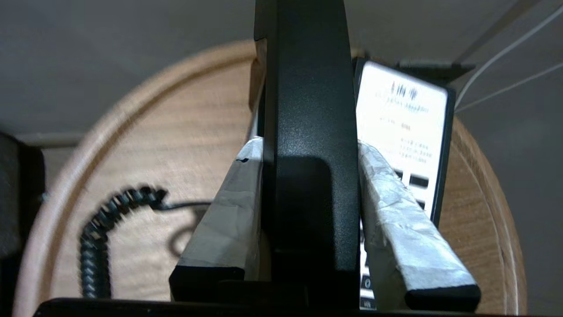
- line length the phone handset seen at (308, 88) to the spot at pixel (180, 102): 6.2 in
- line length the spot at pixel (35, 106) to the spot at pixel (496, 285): 28.5 in
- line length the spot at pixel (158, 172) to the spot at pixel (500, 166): 31.9 in
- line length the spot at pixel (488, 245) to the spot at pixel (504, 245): 0.6 in
